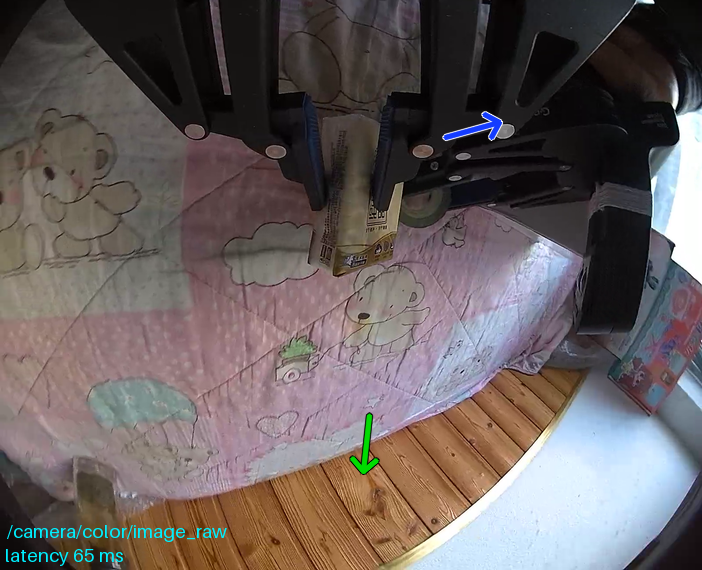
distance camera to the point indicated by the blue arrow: 6 centimetres.
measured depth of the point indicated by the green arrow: 36 centimetres.
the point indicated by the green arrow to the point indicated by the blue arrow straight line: 48 centimetres.
